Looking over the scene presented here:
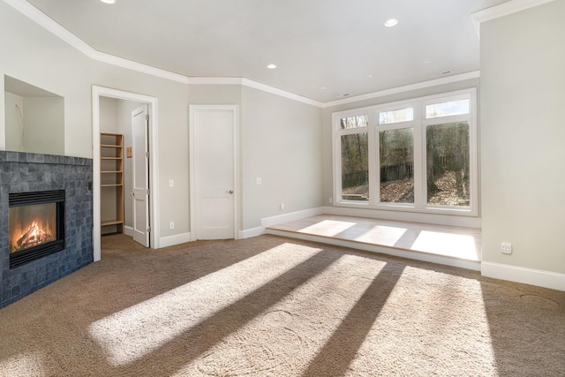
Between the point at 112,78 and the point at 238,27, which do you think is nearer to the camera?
the point at 238,27

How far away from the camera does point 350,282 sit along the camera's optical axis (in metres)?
3.13

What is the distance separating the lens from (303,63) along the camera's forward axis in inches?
179

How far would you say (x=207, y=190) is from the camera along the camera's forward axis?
17.0 feet

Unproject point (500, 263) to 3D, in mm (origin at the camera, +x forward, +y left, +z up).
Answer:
(3125, -2443, -839)

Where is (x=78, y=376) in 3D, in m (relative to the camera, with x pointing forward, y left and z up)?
(1.69, 1.23, -1.14)

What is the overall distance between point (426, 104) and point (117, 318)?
246 inches

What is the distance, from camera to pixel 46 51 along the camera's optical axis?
10.6ft

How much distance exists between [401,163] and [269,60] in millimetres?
3665

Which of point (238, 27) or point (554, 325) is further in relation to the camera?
point (238, 27)

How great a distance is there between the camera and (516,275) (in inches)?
119

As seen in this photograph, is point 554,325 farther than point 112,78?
No

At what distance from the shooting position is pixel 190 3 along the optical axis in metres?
2.92

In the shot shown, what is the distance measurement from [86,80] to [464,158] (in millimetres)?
6492

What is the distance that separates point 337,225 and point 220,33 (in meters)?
3.97

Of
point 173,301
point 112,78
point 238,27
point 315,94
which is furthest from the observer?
point 315,94

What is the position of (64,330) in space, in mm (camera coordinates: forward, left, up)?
(2203, 1715, -1120)

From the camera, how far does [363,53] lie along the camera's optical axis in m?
4.21

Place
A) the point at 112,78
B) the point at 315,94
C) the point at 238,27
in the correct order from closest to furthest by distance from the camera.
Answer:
the point at 238,27
the point at 112,78
the point at 315,94

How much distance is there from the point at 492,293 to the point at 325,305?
5.53 ft

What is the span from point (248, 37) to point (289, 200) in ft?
11.6

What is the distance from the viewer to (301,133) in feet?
21.8

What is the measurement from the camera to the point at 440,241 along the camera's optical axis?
4.31m
